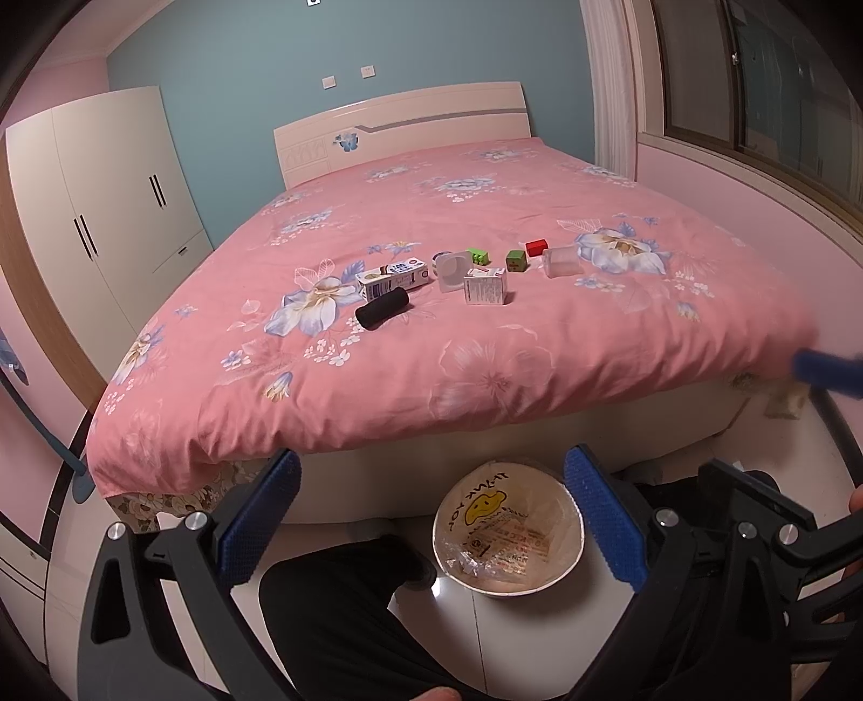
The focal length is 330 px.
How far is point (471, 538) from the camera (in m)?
0.67
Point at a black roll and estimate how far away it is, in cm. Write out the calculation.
Location: (382, 309)
Edge pixels: (358, 322), (408, 294)
Span in the image = √((408 − 358)² + (322 − 294)²) = 57 px
Actual span ≈ 8.8 cm
Depth = focal length × actual span / span in the image = 330 × 8.8 / 57 = 50.9 cm
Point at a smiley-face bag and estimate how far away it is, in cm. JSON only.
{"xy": [510, 531], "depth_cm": 69.3}
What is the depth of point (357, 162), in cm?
196.7
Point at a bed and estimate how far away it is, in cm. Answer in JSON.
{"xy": [486, 378], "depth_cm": 37.9}
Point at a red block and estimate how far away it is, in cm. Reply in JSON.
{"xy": [537, 247], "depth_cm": 57.3}
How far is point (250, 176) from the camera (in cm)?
194.3
